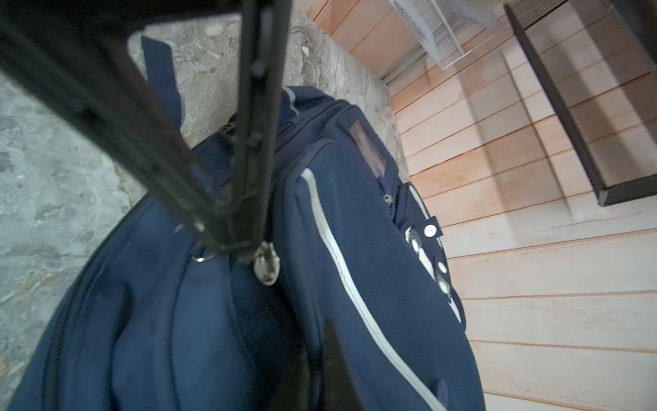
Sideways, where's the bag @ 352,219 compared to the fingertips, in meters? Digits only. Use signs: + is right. 0.026
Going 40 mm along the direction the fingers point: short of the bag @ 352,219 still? yes
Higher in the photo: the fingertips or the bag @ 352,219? the bag @ 352,219
